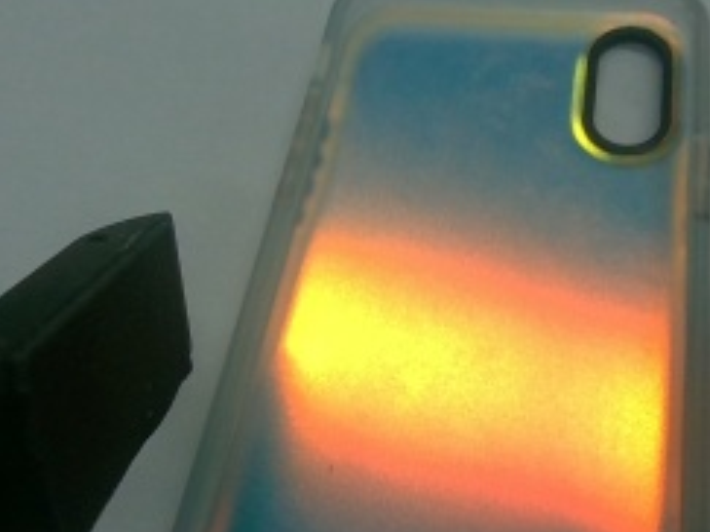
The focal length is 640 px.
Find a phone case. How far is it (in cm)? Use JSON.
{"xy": [448, 460], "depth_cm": 9.7}
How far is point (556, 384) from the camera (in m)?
0.100
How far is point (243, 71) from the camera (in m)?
0.136
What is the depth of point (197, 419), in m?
0.104
